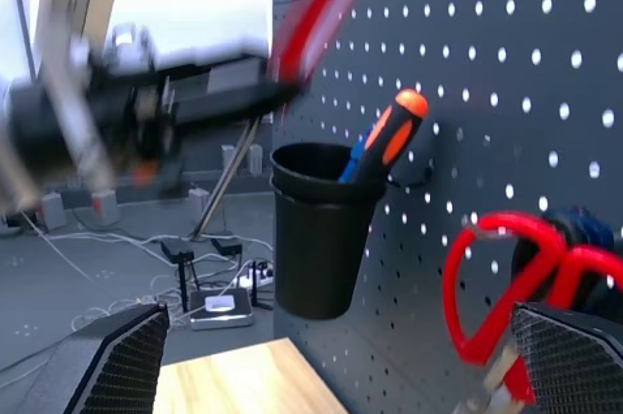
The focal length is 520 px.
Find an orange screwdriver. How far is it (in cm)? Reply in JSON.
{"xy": [394, 121], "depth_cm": 31.9}
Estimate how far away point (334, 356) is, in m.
0.579
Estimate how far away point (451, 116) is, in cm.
31.4
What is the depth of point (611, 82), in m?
0.215
